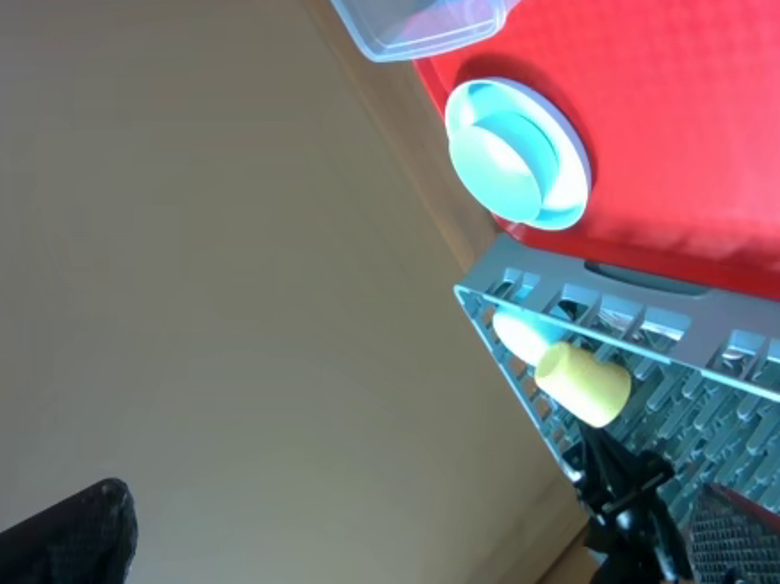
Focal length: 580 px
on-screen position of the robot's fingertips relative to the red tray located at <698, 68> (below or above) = below
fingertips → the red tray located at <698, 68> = 16 in
